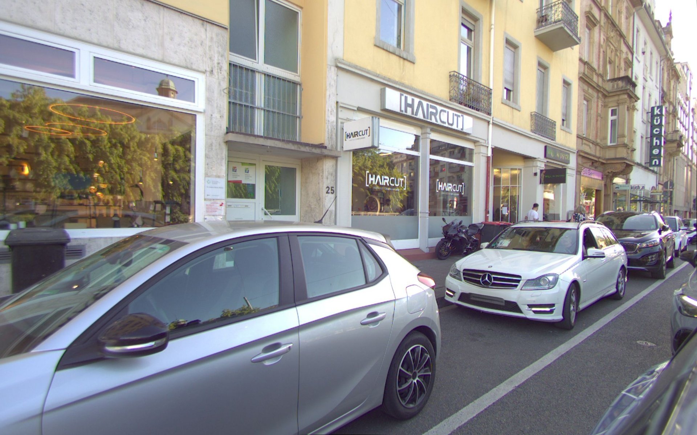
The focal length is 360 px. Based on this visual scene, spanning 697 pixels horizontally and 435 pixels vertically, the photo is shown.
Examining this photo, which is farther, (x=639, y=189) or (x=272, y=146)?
(x=639, y=189)

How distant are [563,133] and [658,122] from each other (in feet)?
64.8

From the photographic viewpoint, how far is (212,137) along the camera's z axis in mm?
6100

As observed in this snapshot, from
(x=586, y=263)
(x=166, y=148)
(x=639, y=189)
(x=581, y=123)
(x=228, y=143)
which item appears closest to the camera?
(x=586, y=263)

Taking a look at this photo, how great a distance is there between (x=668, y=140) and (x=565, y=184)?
2839cm

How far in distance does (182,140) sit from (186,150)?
319 mm

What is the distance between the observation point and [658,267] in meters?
8.62

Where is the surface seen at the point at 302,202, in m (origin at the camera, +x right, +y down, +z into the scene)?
(-0.95, -0.24, 8.29)

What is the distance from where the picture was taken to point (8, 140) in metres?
12.9

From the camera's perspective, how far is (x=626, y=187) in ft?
80.1

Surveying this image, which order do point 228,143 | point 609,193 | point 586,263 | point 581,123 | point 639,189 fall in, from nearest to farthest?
point 586,263 < point 228,143 < point 581,123 < point 609,193 < point 639,189

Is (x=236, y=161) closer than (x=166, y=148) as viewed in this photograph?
Yes

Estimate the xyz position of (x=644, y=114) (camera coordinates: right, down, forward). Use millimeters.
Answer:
(23207, -7377, 27822)

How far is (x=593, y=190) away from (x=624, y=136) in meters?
3.26

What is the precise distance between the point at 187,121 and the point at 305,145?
229 cm

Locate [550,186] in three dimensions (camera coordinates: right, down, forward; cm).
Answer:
(1080, -135, 1879)

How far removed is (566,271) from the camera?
487 cm

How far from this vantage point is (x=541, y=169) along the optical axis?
15293mm

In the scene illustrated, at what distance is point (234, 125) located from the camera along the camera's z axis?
725cm

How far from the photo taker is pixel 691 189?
47.8 m

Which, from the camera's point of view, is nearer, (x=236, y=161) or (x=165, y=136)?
(x=236, y=161)

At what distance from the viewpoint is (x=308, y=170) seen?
8120mm

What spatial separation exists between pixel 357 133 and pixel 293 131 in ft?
5.87
